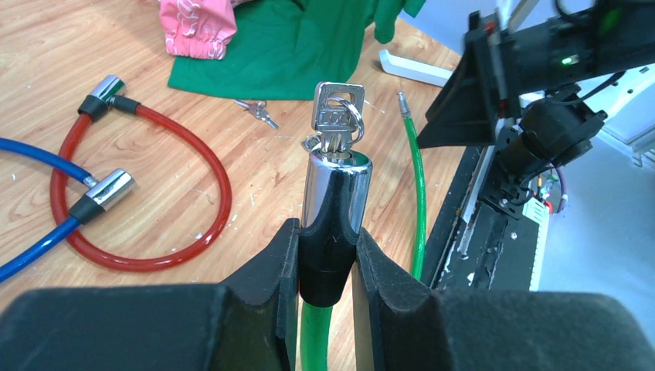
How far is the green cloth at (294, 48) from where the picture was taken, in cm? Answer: Approximately 54.2 centimetres.
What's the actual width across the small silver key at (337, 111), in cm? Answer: Roughly 1.6 centimetres.
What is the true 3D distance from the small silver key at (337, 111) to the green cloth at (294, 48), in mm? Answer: Straight line: 480 millimetres.
